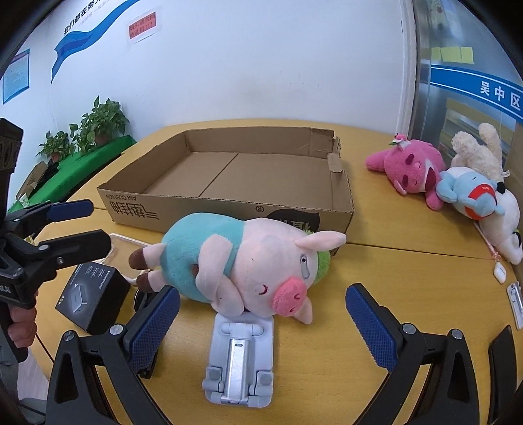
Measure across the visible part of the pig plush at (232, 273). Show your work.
Real size ≈ 9.5 cm
Opposite edges: (224, 315), (243, 220)
Size in pixels = sqrt((243 - 224)^2 + (315 - 220)^2) = 97 px
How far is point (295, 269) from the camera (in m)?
0.168
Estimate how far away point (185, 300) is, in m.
0.229
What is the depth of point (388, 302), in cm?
20.7
